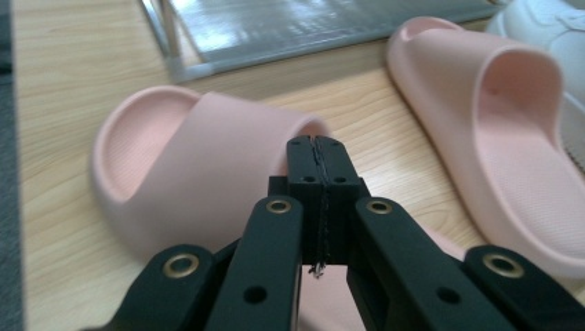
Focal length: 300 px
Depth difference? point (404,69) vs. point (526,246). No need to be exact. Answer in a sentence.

The depth gap between point (526,246) and the farther point (404,69) is 9 centimetres.

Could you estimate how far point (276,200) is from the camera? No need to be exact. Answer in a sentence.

The distance between the lens and point (276,200) is 8 centimetres.

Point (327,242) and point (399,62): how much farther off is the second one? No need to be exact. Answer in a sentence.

The camera's distance to point (399,62) is greater than its distance to point (327,242) by 20 centimetres.

